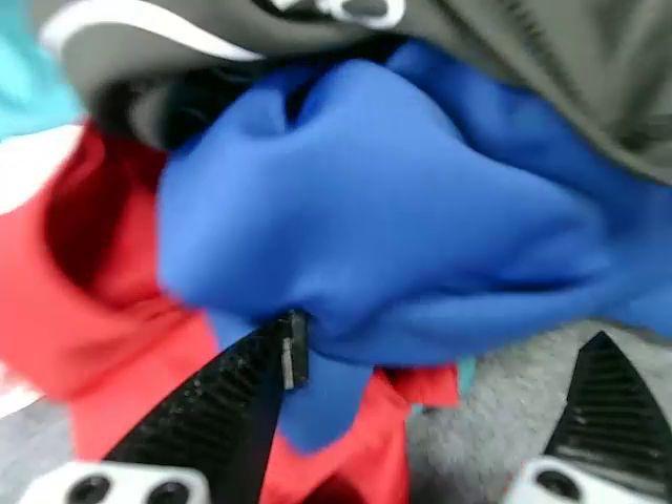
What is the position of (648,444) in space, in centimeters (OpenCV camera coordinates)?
(5.5, 3.4, 8.1)

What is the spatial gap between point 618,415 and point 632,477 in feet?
0.05

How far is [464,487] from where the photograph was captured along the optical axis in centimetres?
19.3

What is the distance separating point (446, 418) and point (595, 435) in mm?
111

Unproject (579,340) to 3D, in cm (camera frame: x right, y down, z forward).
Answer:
(9.6, 3.5, 18.1)

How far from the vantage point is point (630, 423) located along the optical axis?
86 mm

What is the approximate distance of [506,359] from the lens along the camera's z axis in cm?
18.1

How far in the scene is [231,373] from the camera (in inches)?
4.06

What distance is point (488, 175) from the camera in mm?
110

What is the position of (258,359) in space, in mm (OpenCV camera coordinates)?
(-15, 26, 109)

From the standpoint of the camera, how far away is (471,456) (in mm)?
192

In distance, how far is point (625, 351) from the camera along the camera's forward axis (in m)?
0.18

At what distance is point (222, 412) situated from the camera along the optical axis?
0.09 meters

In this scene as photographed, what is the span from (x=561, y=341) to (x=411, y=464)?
0.08 m

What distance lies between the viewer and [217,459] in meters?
0.08
